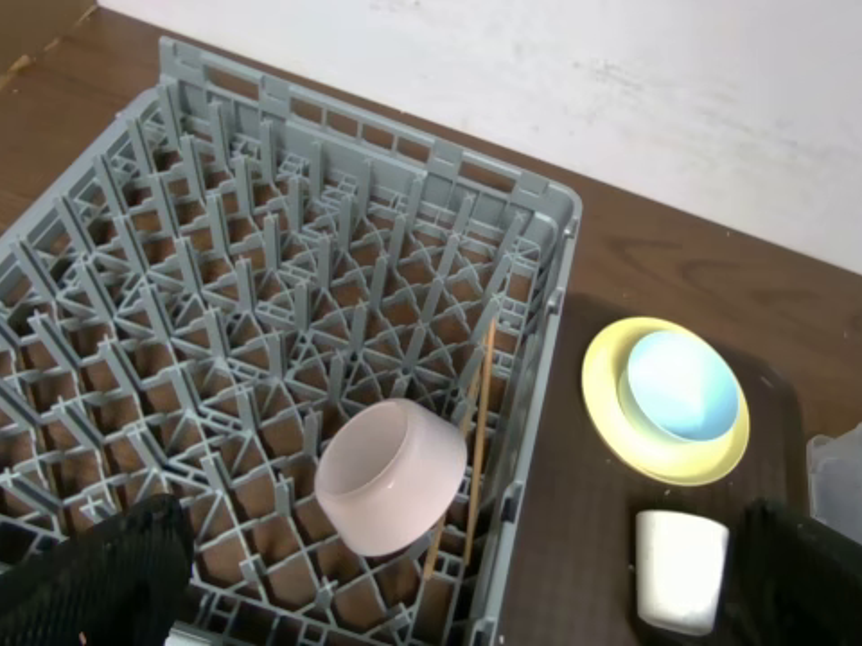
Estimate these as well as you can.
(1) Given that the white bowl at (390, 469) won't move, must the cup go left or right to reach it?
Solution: left
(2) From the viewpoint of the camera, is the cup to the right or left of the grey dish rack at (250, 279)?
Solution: right
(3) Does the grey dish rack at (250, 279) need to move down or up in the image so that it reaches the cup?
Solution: down
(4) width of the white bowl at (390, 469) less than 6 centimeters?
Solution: no
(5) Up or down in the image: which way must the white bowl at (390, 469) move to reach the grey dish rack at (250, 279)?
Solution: up
